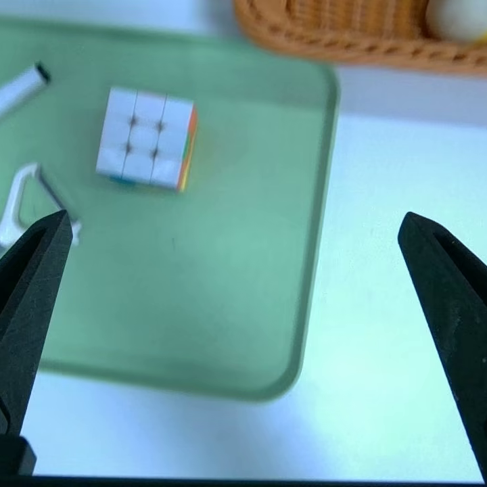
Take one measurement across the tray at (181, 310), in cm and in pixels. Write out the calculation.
True size: about 27.1 cm
Opposite edges: (53, 370), (95, 27)
Size in pixels = sqrt((95 - 53)^2 + (370 - 27)^2) = 346 px
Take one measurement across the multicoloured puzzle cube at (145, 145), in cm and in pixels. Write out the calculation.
True size: about 5.8 cm
Opposite edges: (139, 182), (155, 93)
Size in pixels = sqrt((155 - 139)^2 + (182 - 93)^2) = 90 px
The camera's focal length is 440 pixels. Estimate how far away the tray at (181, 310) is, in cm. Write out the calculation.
Depth = focal length * true size / size in pixels = 440 * 27.1 / 346 = 34.5 cm
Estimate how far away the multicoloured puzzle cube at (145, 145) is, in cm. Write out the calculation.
Depth = focal length * true size / size in pixels = 440 * 5.8 / 90 = 28.4 cm
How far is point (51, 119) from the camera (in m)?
0.341
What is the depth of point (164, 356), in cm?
34.6
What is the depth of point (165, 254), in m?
0.342
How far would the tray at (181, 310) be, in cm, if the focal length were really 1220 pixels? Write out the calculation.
Depth = focal length * true size / size in pixels = 1220 * 27.1 / 346 = 95.6 cm
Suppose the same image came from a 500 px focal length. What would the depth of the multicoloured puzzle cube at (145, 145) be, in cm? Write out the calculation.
Depth = focal length * true size / size in pixels = 500 * 5.8 / 90 = 32.2 cm
